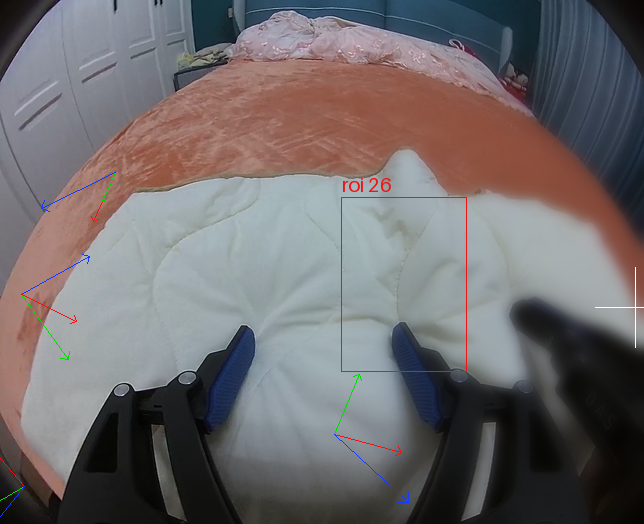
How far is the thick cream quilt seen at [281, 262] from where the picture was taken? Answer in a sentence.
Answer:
The camera is 13.5 cm from the thick cream quilt seen at [281, 262].
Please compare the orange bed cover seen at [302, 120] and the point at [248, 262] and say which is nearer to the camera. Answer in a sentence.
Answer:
The point at [248, 262] is closer to the camera.
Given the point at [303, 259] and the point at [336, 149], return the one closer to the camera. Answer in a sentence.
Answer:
The point at [303, 259] is closest.
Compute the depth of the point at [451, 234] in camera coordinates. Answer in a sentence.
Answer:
That's 13.7 cm.
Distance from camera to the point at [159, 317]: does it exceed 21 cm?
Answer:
No
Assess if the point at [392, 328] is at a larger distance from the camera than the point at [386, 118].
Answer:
No
